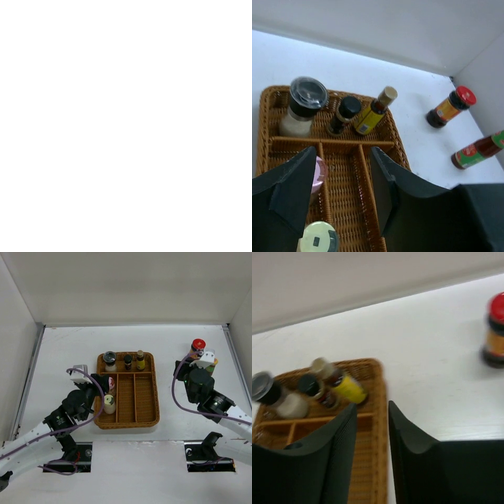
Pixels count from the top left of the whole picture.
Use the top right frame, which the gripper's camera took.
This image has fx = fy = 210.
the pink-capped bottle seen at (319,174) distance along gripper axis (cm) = 4.8
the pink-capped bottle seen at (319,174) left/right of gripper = left
